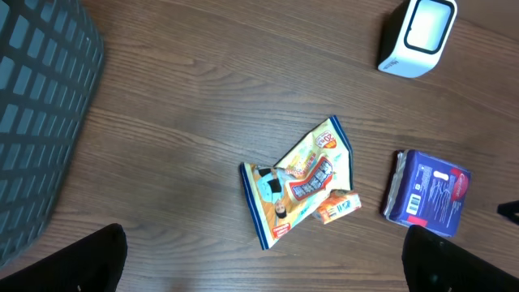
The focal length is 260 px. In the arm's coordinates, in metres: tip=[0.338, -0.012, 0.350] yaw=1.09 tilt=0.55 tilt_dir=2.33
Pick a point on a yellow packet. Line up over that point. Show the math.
Yellow packet: at (287, 187)
Spot straight below the gripper: (218, 177)
Gap right in the picture ≈ 0.107 m
Gap up in the picture ≈ -0.012 m
Picture right, in the arm's axes = (cos(yaw), sin(yaw)) = (cos(1.09), sin(1.09)) = (0.462, 0.887)
Picture up, in the arm's axes = (-sin(yaw), cos(yaw)) = (-0.887, 0.462)
Move = gap right * picture right + gap up * picture up = 0.107 * (0.462, 0.887) + (-0.012) * (-0.887, 0.462) = (0.060, 0.089) m
New position = tip + move = (0.338, -0.012) + (0.060, 0.089) = (0.398, 0.077) m
Length of the move = sqrt(0.060^2 + 0.089^2) = 0.107 m
Lined up to begin with (within 0.02 m)? 0.107 >= 0.02, so no
